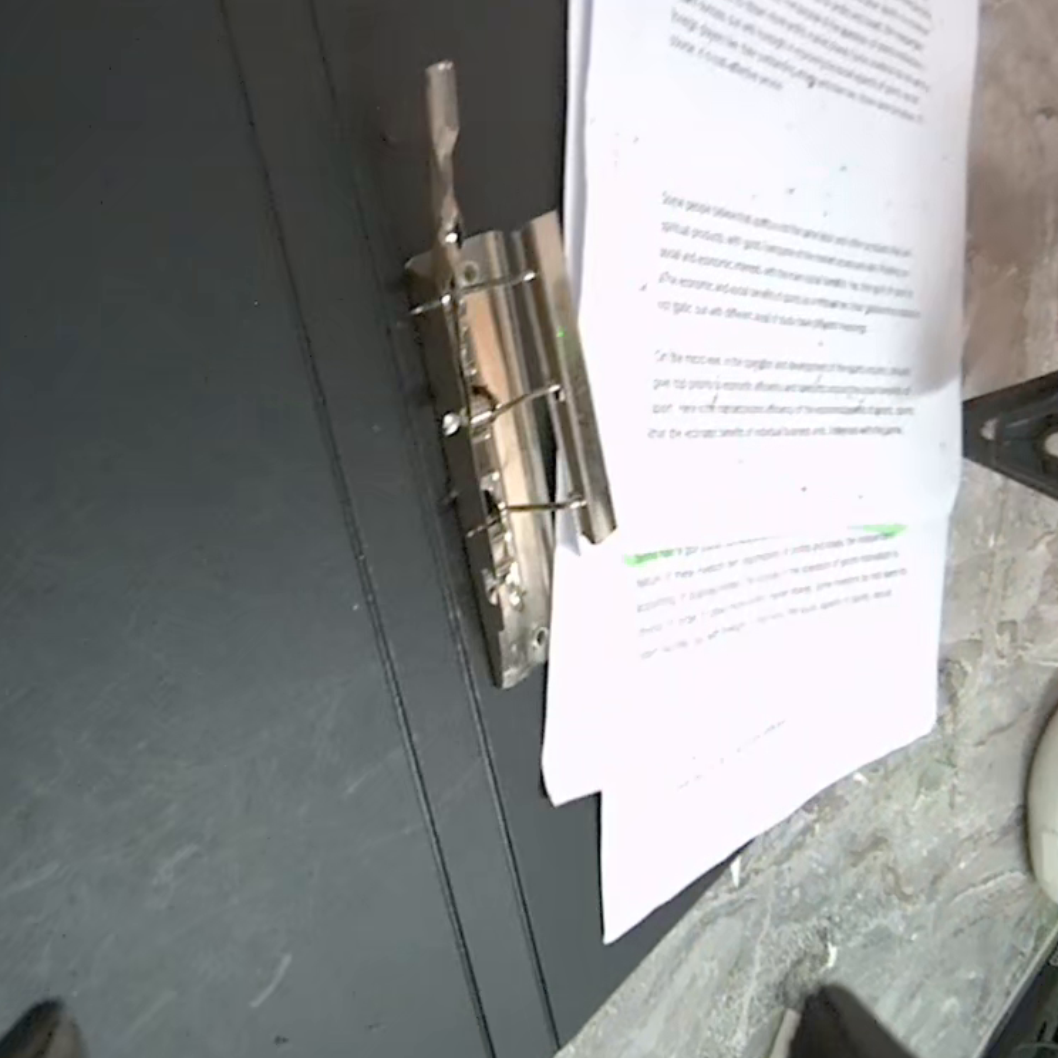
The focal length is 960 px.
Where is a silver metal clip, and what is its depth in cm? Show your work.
Position in the image: (488, 286)
Opposite edges: (430, 383), (580, 354)
Apparent span = √((580 - 430)² + (383 - 354)²) = 153 px
Physical span ≈ 3.3 cm
Depth = focal length · physical span / apparent span = 960 · 3.3 / 153 = 20.7 cm
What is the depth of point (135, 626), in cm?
17.5
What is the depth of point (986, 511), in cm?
41.8
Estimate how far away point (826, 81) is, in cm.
29.8
